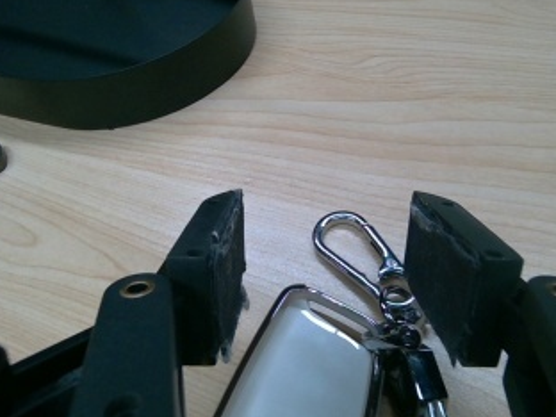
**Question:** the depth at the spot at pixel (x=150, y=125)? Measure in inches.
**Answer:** roughly 7.8 in

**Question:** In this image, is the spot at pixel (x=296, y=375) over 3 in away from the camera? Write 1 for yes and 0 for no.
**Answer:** 1

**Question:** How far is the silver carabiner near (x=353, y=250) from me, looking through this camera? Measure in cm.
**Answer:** roughly 14.2 cm

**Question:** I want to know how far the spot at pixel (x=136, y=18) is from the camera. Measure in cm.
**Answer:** roughly 26.4 cm

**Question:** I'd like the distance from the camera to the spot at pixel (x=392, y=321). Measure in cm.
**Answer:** roughly 10.8 cm

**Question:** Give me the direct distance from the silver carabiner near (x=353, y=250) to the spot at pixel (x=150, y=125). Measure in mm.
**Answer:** roughly 123 mm

